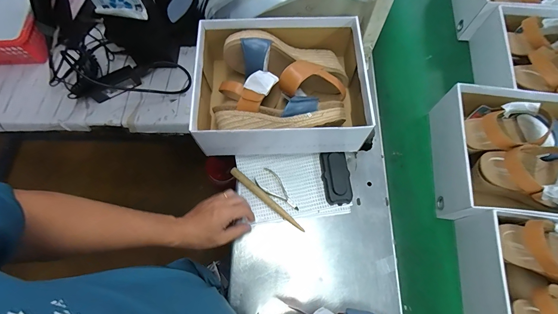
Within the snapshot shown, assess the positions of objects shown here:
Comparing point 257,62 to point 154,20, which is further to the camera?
point 154,20

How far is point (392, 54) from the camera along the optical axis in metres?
0.687

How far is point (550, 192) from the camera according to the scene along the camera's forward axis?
453mm

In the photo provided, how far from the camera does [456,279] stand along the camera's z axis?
0.504m

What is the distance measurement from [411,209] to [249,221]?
1.038 feet

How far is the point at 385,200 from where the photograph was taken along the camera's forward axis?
542 millimetres

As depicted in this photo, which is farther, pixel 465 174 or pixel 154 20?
pixel 154 20

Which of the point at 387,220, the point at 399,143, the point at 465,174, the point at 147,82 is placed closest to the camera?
the point at 465,174

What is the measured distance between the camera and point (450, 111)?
1.748ft

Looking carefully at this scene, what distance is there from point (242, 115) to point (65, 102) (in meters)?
0.451

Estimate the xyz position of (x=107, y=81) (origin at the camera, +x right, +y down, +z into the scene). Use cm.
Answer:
(-38.0, -16.8, 62.7)

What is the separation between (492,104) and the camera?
55.2cm

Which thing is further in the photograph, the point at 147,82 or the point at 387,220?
the point at 147,82

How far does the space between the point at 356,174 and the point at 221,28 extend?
0.389m

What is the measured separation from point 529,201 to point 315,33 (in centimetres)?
50.9

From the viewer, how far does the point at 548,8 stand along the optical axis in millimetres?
584

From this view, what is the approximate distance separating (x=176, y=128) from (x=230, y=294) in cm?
37.5

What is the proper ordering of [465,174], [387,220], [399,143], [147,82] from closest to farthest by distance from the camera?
[465,174]
[387,220]
[399,143]
[147,82]

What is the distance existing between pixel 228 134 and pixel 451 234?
45.2 cm

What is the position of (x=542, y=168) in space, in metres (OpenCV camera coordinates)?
(0.495, 0.021, 0.530)

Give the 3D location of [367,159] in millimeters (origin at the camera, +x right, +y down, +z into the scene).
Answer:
(180, 6, 573)

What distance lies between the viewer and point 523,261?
1.437ft

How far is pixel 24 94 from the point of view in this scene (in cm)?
67.0
